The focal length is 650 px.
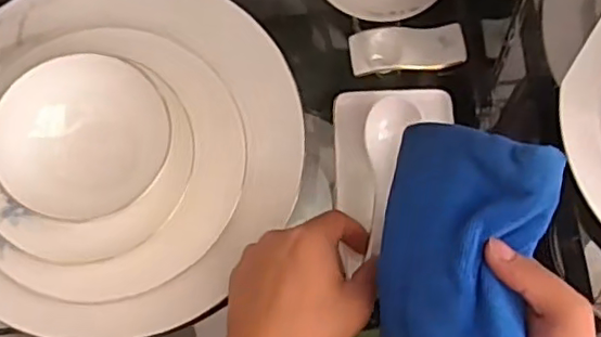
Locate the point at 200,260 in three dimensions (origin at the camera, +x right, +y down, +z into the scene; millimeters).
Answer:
(-67, 63, 446)

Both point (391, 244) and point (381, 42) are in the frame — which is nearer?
point (391, 244)

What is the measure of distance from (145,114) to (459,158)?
0.22 meters

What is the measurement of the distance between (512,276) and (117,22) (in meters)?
0.36

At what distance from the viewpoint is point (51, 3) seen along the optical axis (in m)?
0.53

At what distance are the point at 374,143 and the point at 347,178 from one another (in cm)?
3.1

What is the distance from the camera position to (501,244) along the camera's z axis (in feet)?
1.10

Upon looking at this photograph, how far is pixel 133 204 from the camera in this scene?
0.45 meters

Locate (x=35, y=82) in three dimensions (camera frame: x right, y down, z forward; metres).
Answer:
(-0.172, -0.055, 0.448)

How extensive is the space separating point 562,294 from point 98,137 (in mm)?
309

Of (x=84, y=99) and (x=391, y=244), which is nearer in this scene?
(x=391, y=244)

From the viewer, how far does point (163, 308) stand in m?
0.44

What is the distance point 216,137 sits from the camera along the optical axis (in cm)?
46.0

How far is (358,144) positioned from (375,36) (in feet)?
0.27

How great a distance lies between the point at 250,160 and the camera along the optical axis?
0.46 meters

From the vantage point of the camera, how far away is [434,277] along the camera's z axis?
1.124 feet

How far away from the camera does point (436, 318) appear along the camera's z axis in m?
0.34

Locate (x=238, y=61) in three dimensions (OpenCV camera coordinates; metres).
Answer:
(-0.045, -0.078, 0.494)

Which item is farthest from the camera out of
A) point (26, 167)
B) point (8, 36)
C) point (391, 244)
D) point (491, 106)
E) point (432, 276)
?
point (8, 36)

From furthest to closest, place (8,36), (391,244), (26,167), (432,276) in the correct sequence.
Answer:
(8,36), (26,167), (391,244), (432,276)

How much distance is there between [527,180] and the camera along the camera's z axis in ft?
1.07

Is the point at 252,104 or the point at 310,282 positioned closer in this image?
the point at 310,282

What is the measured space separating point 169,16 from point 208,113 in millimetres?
102
